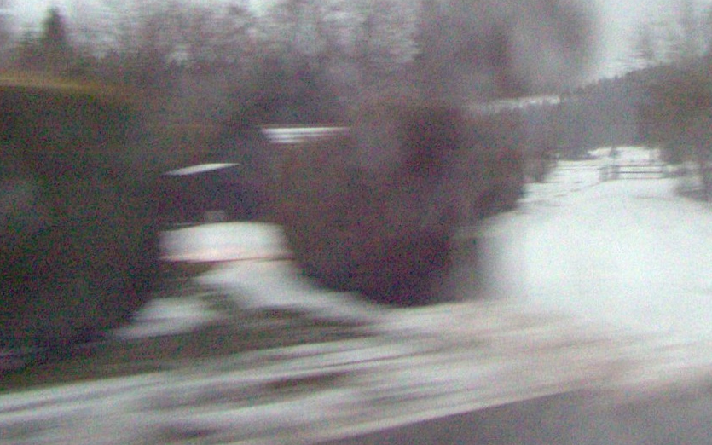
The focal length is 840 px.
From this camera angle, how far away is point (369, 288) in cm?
1066

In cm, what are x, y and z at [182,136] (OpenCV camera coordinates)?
(-197, -94, 964)

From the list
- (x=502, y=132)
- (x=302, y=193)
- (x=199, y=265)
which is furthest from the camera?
(x=199, y=265)

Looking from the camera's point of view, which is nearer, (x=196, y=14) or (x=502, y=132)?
(x=502, y=132)

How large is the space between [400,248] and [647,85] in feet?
110

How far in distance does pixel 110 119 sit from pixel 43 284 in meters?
1.37

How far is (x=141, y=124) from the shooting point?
7.57 metres

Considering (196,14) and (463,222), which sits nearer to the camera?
(463,222)

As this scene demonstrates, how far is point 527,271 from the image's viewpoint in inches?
543

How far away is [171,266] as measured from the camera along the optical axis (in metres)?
9.56

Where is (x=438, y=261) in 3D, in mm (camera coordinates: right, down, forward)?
(795, 350, 8035)

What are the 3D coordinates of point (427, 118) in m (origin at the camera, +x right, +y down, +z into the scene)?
(0.68, -0.96, 7.95)

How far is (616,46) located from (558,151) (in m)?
13.4

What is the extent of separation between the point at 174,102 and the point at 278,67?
24329 mm

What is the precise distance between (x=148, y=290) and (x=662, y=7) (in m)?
37.3

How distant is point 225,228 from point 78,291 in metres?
15.9

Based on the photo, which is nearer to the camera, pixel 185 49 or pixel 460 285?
pixel 460 285

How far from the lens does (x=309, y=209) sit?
40.2 ft

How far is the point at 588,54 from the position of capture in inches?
264

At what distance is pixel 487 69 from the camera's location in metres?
7.20

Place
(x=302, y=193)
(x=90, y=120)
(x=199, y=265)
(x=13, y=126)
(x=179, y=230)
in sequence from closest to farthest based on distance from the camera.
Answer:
(x=13, y=126) → (x=90, y=120) → (x=179, y=230) → (x=302, y=193) → (x=199, y=265)

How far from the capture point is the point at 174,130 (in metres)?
9.28

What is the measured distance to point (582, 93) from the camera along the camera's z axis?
683 cm
